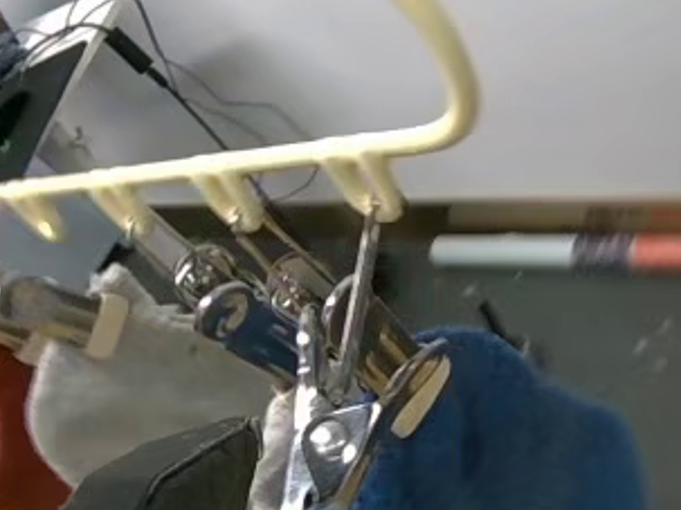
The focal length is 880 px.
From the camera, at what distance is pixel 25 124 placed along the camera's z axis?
1.102 m

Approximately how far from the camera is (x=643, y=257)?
3.944 feet

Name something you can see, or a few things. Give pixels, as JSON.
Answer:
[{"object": "blue sock", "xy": [502, 497]}]

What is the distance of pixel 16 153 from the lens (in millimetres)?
1074

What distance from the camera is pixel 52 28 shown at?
123.0 centimetres
